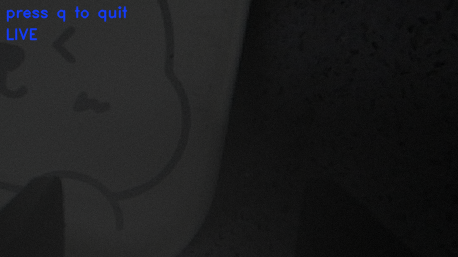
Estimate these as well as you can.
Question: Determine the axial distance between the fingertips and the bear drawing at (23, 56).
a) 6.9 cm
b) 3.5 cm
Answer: a) 6.9 cm

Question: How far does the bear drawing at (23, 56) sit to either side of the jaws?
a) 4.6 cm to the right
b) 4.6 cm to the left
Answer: b) 4.6 cm to the left

